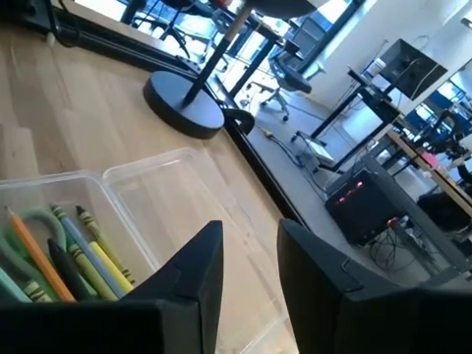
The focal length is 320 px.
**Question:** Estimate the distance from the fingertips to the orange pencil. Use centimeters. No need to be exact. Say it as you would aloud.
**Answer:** Twenty centimetres

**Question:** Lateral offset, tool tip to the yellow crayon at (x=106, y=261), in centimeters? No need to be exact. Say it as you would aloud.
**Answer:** Ten centimetres left

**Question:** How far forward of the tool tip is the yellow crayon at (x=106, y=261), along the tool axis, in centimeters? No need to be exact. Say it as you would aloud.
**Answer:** Twelve centimetres

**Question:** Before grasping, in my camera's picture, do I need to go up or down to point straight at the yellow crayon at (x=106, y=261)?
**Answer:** Down

